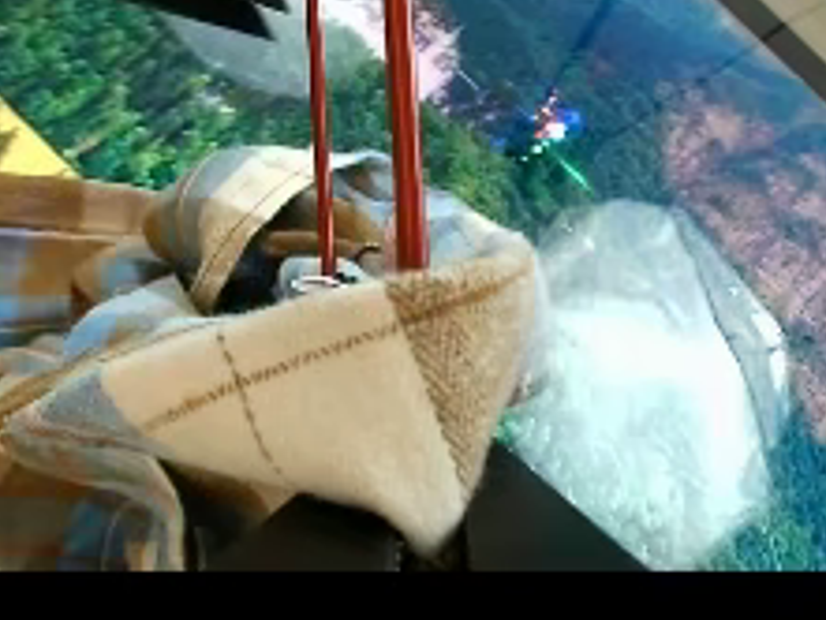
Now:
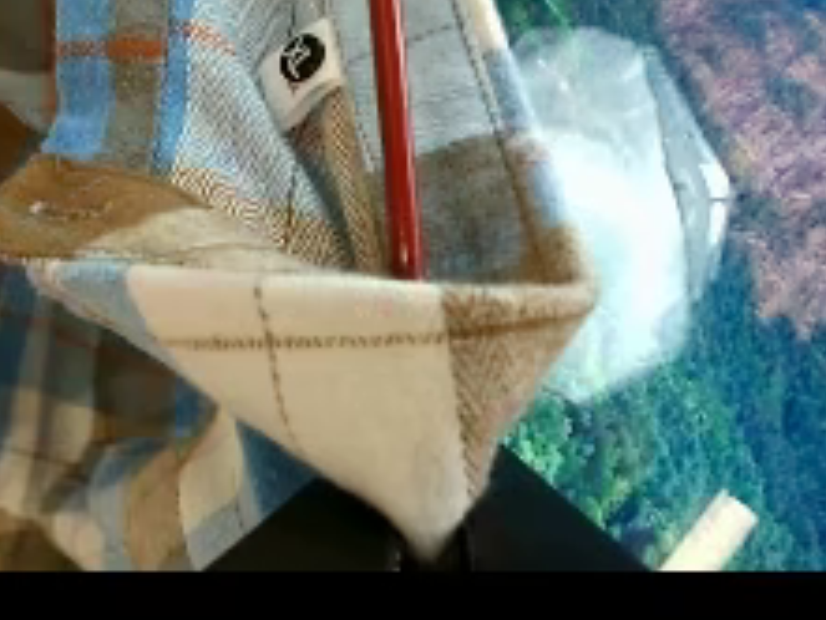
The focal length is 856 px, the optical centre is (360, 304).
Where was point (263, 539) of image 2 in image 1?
on the gripper
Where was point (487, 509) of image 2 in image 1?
on the gripper
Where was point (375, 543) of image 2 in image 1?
on the gripper
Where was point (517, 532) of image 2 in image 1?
on the gripper
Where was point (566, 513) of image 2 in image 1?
on the gripper
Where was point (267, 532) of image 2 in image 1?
on the gripper
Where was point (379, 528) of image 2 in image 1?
on the gripper
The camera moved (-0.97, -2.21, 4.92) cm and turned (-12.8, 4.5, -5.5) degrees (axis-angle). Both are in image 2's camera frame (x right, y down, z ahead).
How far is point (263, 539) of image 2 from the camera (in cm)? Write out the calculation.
Match in image 1: it moves with the camera, so can't triangulate
Estimated depth ≈ 11.1 cm
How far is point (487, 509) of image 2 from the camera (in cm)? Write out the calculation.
Match in image 1: it moves with the camera, so can't triangulate
Estimated depth ≈ 12.3 cm
